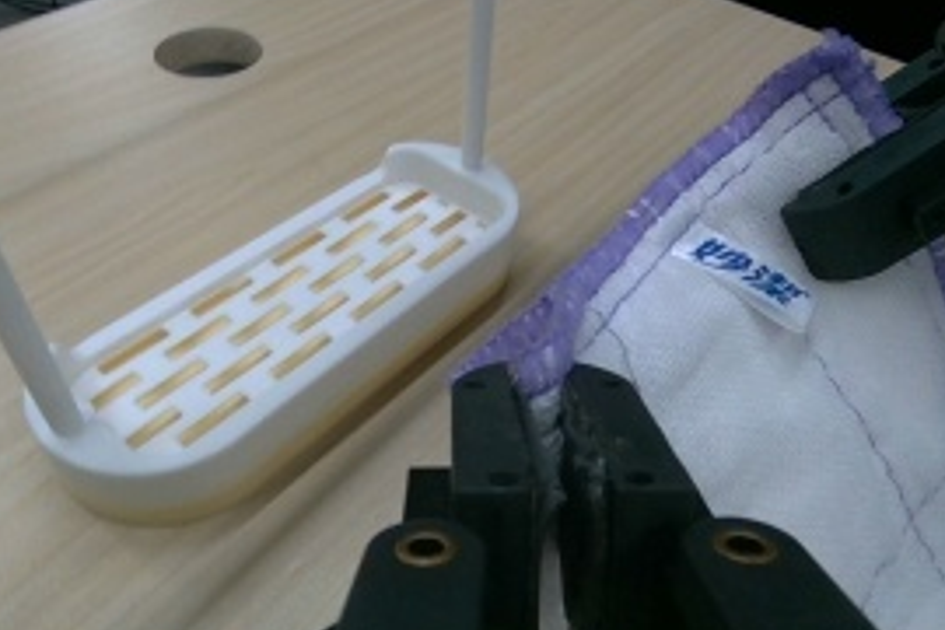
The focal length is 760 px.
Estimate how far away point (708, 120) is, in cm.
34.8
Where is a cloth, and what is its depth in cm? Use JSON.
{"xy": [792, 372], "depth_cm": 12.6}
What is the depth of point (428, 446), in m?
0.218
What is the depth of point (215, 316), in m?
0.228
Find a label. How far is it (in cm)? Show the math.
Pixel: (761, 285)
Endpoints: (691, 238), (811, 318)
Apparent size = √((811 - 691)² + (318 - 238)²) = 144 px
Actual size ≈ 2.4 cm
Distance = focal length · actual size / apparent size = 760 · 2.4 / 144 = 12.7 cm
